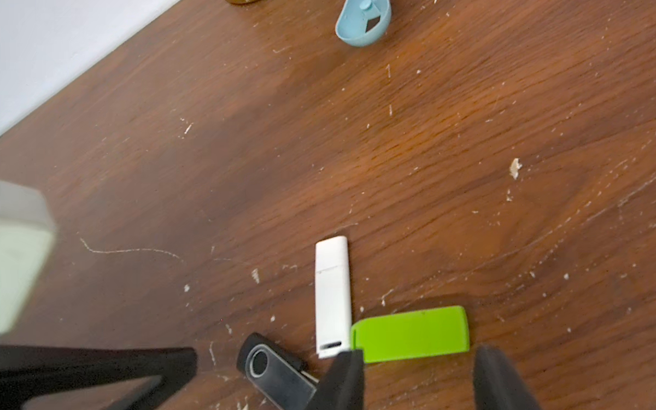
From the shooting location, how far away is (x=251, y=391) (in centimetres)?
22.8

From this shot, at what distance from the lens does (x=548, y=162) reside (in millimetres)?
169

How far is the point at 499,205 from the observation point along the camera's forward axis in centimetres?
17.7

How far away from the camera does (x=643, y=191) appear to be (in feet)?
0.46

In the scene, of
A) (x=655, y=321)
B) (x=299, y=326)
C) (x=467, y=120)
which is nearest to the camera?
(x=655, y=321)

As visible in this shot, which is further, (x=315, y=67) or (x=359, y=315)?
(x=315, y=67)

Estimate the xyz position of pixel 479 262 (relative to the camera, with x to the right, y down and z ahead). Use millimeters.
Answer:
(75, 27, 175)

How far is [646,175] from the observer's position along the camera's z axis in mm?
142

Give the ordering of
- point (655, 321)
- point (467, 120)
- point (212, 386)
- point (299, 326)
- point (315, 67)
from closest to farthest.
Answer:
point (655, 321)
point (467, 120)
point (299, 326)
point (212, 386)
point (315, 67)

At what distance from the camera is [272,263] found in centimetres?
25.2

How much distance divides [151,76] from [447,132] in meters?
0.38

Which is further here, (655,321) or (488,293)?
(488,293)

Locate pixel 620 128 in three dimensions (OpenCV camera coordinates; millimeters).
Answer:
(142, -34, 153)

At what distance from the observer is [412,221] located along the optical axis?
20.3 centimetres

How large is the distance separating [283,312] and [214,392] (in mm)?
58

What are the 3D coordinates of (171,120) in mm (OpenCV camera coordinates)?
(-147, -79, 389)

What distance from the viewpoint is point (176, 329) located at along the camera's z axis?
0.919ft

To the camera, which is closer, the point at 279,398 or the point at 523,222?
the point at 523,222

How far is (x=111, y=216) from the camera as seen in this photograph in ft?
1.26

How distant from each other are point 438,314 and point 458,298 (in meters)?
0.01

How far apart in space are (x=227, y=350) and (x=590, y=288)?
20.4 cm

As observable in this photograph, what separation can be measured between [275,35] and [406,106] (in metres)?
0.18

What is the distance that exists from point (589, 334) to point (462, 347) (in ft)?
0.17
